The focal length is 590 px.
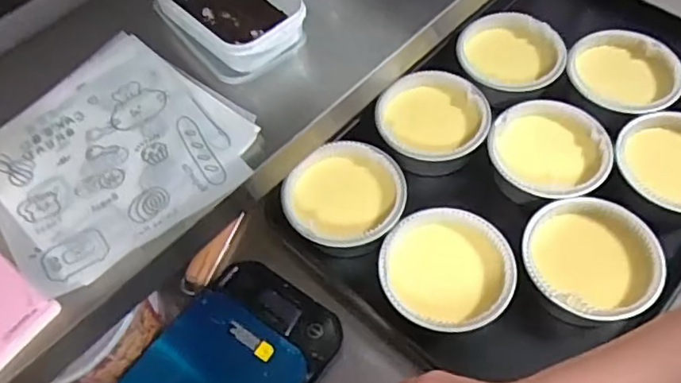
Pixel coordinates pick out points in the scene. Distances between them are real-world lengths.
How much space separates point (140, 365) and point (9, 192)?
0.726 ft

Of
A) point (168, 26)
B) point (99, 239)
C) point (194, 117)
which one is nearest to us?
point (99, 239)

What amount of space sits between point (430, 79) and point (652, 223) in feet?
0.997

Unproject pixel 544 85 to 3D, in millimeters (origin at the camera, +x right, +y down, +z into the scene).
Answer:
(250, -130, 723)

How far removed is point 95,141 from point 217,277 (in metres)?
0.217

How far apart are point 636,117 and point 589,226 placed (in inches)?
6.13

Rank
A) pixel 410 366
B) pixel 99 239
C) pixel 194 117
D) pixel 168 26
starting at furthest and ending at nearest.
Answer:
pixel 410 366 > pixel 168 26 > pixel 194 117 > pixel 99 239

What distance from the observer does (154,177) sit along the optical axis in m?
0.468

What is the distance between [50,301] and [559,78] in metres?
0.603

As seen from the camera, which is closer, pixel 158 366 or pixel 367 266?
pixel 158 366

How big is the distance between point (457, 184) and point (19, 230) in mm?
472

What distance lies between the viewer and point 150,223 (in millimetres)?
442

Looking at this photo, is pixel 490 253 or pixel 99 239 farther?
pixel 490 253

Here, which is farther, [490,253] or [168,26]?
[490,253]

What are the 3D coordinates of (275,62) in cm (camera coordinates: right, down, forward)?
(-6.0, -11.8, 53.8)

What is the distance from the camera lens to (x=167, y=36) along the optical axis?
556 millimetres

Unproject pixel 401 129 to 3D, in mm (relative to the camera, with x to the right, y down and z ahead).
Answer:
(73, -75, 707)

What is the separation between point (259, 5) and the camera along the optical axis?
556 millimetres

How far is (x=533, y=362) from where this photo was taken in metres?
0.609

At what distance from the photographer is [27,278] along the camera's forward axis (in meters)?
0.418

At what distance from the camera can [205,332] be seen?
0.598 m

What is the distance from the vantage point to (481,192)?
715 millimetres

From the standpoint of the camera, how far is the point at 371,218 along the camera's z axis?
0.664 m
